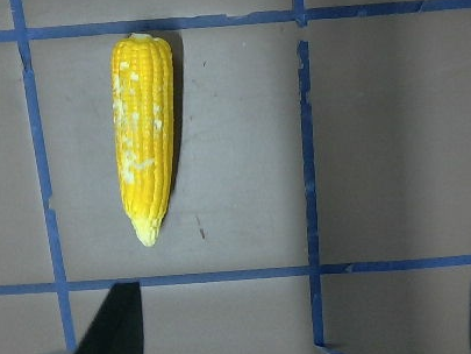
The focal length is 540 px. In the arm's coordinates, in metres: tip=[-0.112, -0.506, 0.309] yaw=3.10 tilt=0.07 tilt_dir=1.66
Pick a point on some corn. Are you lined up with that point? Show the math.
Corn: at (142, 56)
Going straight down, the gripper lands at: (273, 100)
Offset right in the picture ≈ -0.103 m
Offset up in the picture ≈ 0.045 m
Picture right, in the arm's axes = (cos(yaw), sin(yaw)) = (cos(3.10), sin(3.10)) = (-0.999, 0.042)
Picture up, in the arm's axes = (-sin(yaw), cos(yaw)) = (-0.042, -0.999)
Move = offset right × picture right + offset up × picture up = -0.103 × (-0.999, 0.042) + 0.045 × (-0.042, -0.999) = (0.101, -0.049) m
New position = tip + move = (-0.112, -0.506) + (0.101, -0.049) = (-0.011, -0.555) m
Length of the move = √(0.101² + (-0.049)²) = 0.112 m
Lined up (within 0.02 m)? 0.112 ≥ 0.02, so no
